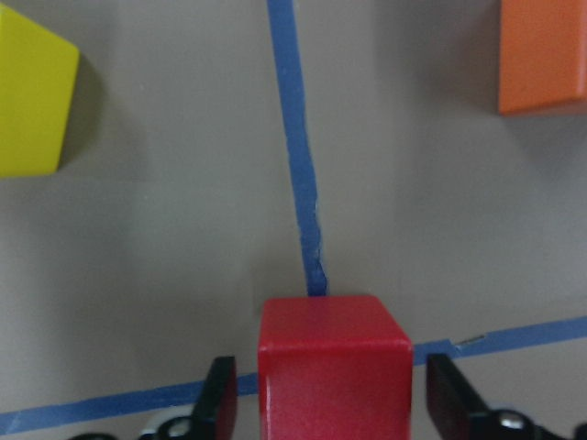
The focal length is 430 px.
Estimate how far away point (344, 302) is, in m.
0.175
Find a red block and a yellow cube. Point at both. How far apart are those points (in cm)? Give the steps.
Red block: pixel (335, 353), depth: about 13.7 cm
Yellow cube: pixel (38, 60), depth: about 13.3 cm
Gap in the image plane: about 13.2 cm
Depth gap = 13.7 - 13.3 = 0.4 cm
Distance = sqrt(gap in the image plane^2 + depth gap^2) = sqrt(13.2^2 + 0.4^2) = 13.2 cm
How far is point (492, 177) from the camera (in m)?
0.179
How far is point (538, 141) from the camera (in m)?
0.178
